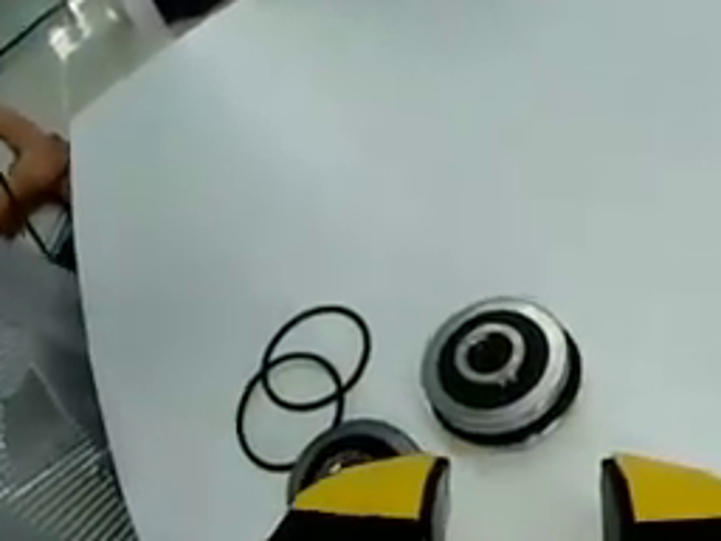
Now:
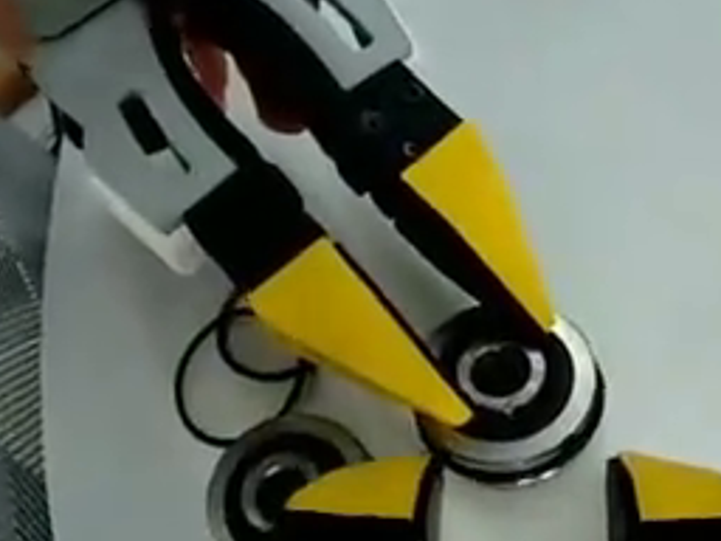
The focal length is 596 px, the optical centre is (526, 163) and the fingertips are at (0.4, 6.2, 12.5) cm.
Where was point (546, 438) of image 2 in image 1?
[532, 399]
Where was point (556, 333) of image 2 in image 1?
[526, 315]
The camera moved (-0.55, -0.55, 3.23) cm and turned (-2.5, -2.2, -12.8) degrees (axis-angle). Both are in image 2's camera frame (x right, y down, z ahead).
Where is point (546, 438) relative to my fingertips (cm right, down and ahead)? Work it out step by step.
Match in image 1: (532, 399)
Lens distortion: too large to triangulate
Estimated depth ≈ 11.6 cm
Right of the camera ≈ 0.4 cm
Down from the camera ≈ 5.8 cm
Offset = (right, down, depth) − fingertips = (0.4, 5.8, 11.6) − (0.4, 6.2, 12.5) = (0.0, -0.4, -0.9) cm
Would closing now pinch that exact spot? yes
